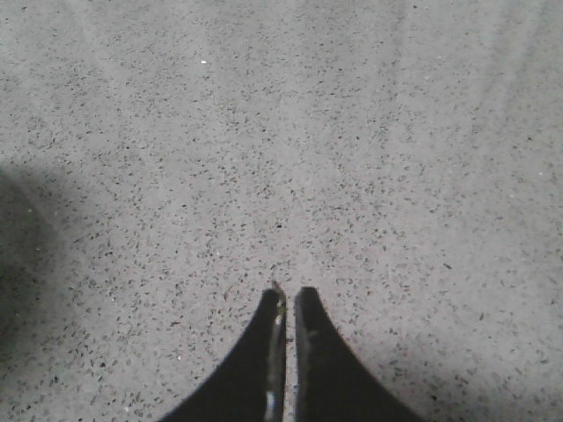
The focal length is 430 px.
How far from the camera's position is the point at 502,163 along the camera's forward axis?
0.262m

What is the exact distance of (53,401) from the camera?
0.632 ft

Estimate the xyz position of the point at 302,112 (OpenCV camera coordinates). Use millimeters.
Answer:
(12, -65, 311)

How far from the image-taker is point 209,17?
41.6 cm

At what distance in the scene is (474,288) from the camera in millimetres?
210

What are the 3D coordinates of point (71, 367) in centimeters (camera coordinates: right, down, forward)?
(-9.9, 7.7, 20.2)

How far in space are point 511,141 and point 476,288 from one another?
0.372 ft

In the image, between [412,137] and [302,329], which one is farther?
[412,137]

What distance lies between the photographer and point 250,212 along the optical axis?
0.254 m

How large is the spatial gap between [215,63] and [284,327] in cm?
31.1

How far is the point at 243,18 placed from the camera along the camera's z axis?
408mm

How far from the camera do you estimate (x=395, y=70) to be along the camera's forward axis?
1.097 feet

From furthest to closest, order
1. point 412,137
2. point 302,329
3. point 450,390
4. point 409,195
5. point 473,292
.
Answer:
point 412,137 > point 409,195 > point 473,292 > point 450,390 > point 302,329

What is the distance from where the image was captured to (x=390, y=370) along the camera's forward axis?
0.188 m

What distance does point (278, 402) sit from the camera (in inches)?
2.80

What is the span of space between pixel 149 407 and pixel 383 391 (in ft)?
0.498

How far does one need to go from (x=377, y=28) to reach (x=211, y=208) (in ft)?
0.763

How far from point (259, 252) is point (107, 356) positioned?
8.8 centimetres

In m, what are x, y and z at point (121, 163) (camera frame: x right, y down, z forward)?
(-0.110, -0.026, 0.291)

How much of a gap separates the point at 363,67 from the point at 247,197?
15.6cm

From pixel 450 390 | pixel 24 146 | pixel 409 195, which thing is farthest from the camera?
pixel 24 146

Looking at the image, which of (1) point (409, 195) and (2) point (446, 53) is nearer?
(1) point (409, 195)

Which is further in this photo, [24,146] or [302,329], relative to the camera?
[24,146]
